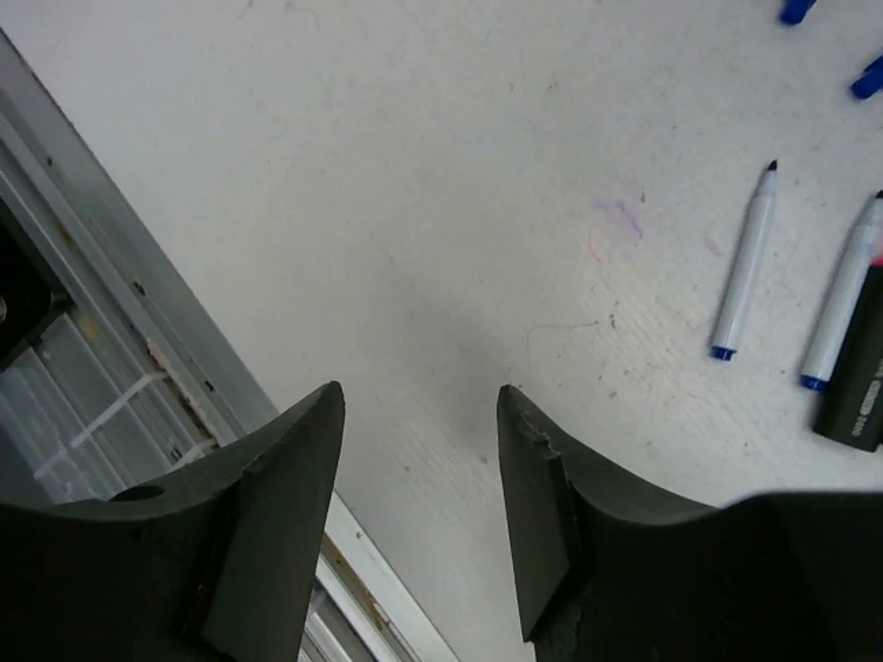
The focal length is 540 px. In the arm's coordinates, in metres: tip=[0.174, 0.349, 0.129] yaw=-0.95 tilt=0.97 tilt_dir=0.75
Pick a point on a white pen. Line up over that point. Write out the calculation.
White pen: pixel (747, 268)
Going straight down, the gripper lands at: (470, 390)
Gap right in the picture: about 0.121 m
Gap up in the picture: about 0.055 m
Picture right, in the arm's axes = (cos(yaw), sin(yaw)) = (cos(-0.95), sin(-0.95)) = (0.582, -0.813)
Picture up, in the arm's axes = (-sin(yaw), cos(yaw)) = (0.813, 0.582)
Move = gap right * picture right + gap up * picture up = 0.121 * (0.582, -0.813) + 0.055 * (0.813, 0.582) = (0.115, -0.066) m
New position = tip + move = (0.174, 0.349) + (0.115, -0.066) = (0.289, 0.283) m
Distance to move = sqrt(0.115^2 + (-0.066)^2) = 0.133 m
Lined up to begin with (within 0.02 m)? 0.133 >= 0.02, so no
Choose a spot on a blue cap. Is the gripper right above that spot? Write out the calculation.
Blue cap: pixel (817, 385)
Going straight down, the gripper lands at: (470, 390)
Gap right in the picture: about 0.148 m
Gap up in the picture: about 0.004 m
Picture right, in the arm's axes = (cos(yaw), sin(yaw)) = (cos(-0.95), sin(-0.95)) = (0.582, -0.813)
Picture up, in the arm's axes = (-sin(yaw), cos(yaw)) = (0.813, 0.582)
Move = gap right * picture right + gap up * picture up = 0.148 * (0.582, -0.813) + 0.004 * (0.813, 0.582) = (0.089, -0.118) m
New position = tip + move = (0.174, 0.349) + (0.089, -0.118) = (0.263, 0.231) m
Distance to move = sqrt(0.089^2 + (-0.118)^2) = 0.148 m
Lined up (within 0.02 m)? 0.148 >= 0.02, so no
